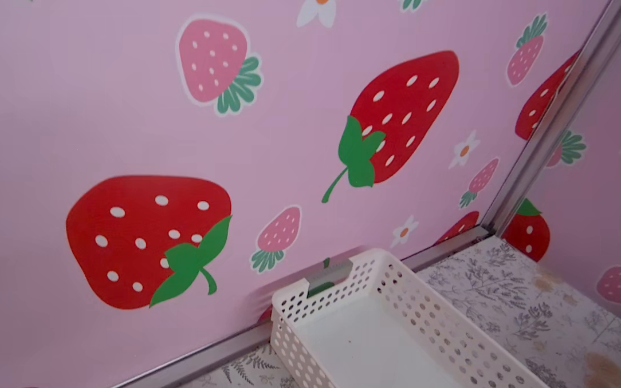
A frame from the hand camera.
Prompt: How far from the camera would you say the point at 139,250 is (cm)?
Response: Around 35.9 cm.

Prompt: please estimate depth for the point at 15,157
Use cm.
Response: Estimated at 23.5 cm.

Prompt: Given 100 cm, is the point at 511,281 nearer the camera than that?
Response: Yes

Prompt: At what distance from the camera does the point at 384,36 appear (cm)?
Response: The depth is 43.3 cm.

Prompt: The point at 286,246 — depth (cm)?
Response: I'd estimate 52.1 cm.

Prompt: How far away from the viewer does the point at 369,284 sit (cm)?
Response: It's 63.8 cm away.

